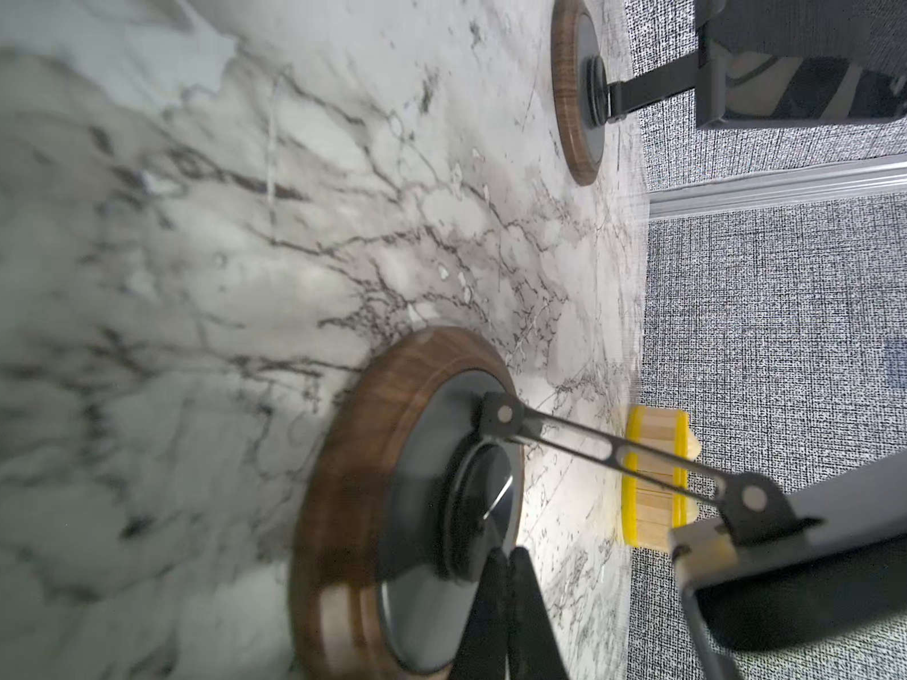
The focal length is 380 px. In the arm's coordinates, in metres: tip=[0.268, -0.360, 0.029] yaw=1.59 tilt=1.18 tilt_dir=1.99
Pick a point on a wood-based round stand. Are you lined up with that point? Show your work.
Wood-based round stand: at (380, 600)
Spot straight below the gripper: (481, 557)
Gap right in the image ≈ -0.030 m
Gap up in the image ≈ 0.008 m, after correcting for the viewing angle (in raw pixels, the point is below the landing spot)
Image right, in the arm's axes = (cos(yaw), sin(yaw)) = (cos(1.59), sin(1.59)) = (-0.019, 1.000)
Image up, in the arm's axes = (-sin(yaw), cos(yaw)) = (-1.000, -0.019)
Move = gap right · image right + gap up · image up = -0.030 · (-0.019, 1.000) + 0.008 · (-1.000, -0.019) = (-0.007, -0.030) m
New position = tip + move = (0.268, -0.360) + (-0.007, -0.030) = (0.261, -0.390) m
Length of the move = √((-0.007)² + (-0.030)²) = 0.031 m
Lined up (within 0.02 m)? 0.031 ≥ 0.02, so no
